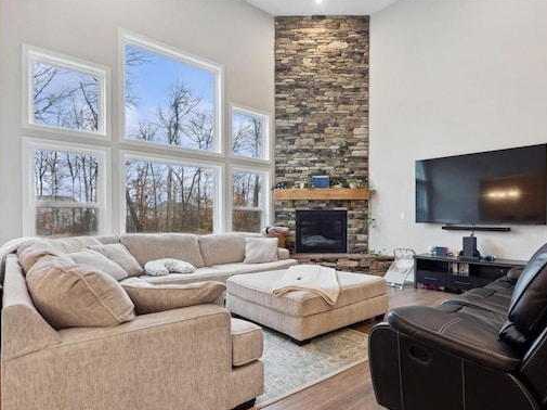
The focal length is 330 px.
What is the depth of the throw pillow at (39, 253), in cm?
179.0
